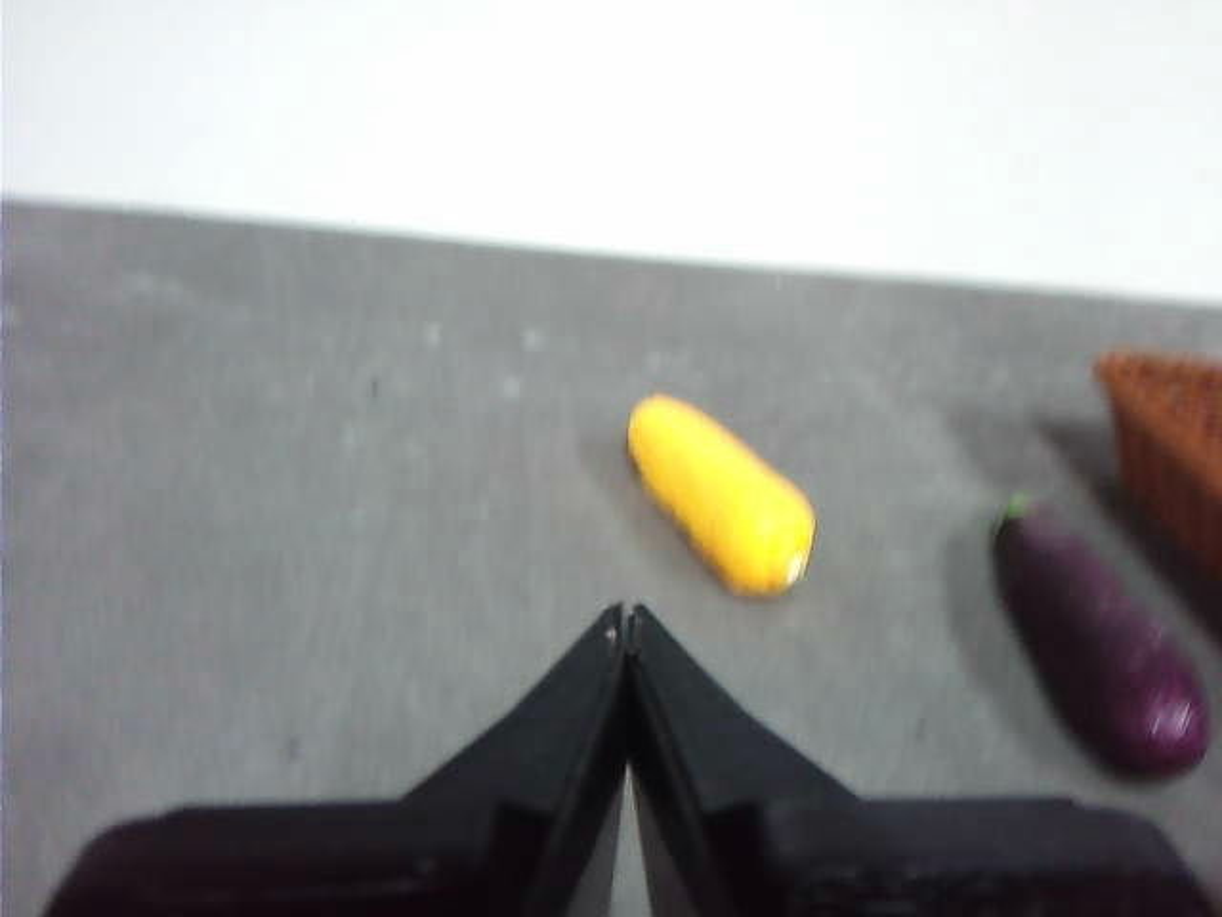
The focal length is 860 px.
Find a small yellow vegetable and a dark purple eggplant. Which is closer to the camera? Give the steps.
Small yellow vegetable: at (724, 493), depth ~ 37.5 cm
Dark purple eggplant: at (1102, 640), depth ~ 32.7 cm
Comparison: 32.7 < 37.5
Answer: dark purple eggplant
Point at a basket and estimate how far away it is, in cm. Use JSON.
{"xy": [1169, 440], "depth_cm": 44.0}
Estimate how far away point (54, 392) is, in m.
0.437
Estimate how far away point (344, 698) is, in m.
0.294
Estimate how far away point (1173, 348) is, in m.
0.730
